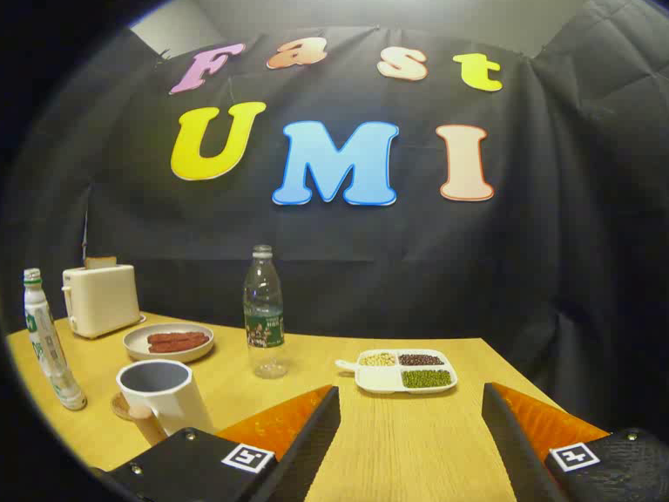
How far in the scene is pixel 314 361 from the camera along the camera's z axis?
1.552 ft

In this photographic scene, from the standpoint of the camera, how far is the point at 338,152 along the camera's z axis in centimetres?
76.6

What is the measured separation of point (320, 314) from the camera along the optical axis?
755mm

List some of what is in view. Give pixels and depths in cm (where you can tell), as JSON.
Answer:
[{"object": "white cup", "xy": [163, 391]}, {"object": "clear plastic bottle", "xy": [264, 315]}, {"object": "round wooden coaster", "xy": [122, 406]}, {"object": "wooden table", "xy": [408, 476], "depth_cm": 17.1}, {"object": "white bottle", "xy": [51, 349]}, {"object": "white toaster", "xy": [101, 298]}]

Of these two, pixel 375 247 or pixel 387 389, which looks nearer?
pixel 387 389

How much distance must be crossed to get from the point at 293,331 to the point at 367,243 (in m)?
0.341

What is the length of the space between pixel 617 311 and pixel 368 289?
2.196 ft

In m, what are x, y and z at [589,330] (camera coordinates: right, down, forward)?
(0.657, 0.235, 0.501)

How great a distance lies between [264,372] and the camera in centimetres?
39.9

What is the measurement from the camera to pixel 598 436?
46 mm

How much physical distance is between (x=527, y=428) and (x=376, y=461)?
0.201 m

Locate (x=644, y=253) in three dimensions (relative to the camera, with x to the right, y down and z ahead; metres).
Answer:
(0.684, -0.021, 0.359)

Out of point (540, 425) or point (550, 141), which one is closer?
point (540, 425)

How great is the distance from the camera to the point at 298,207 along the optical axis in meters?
0.770

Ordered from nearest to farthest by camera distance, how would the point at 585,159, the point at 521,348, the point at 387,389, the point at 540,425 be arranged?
the point at 540,425, the point at 387,389, the point at 585,159, the point at 521,348

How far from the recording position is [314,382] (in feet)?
1.259

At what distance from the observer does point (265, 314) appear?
41.0 cm

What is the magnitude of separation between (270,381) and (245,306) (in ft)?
0.440
